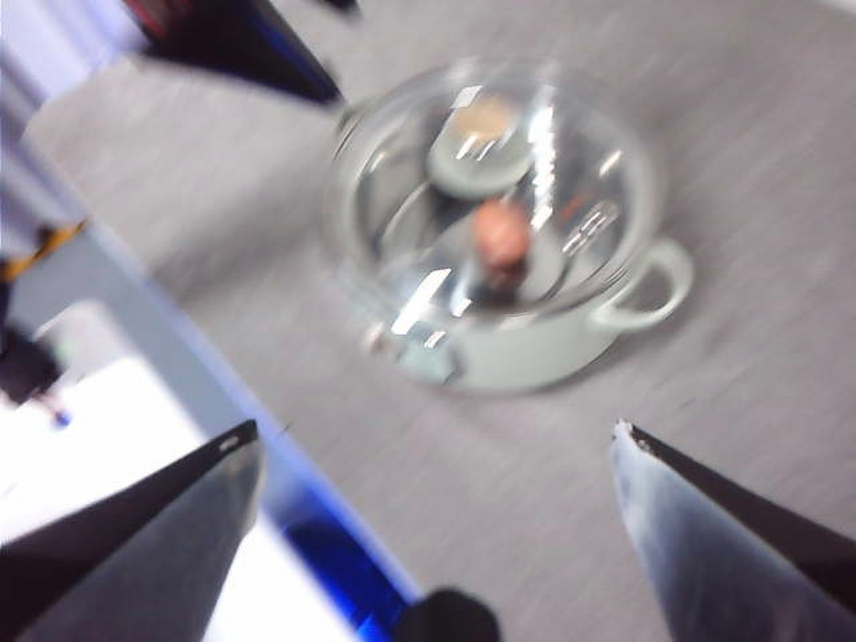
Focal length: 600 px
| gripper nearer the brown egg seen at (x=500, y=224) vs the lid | The lid |
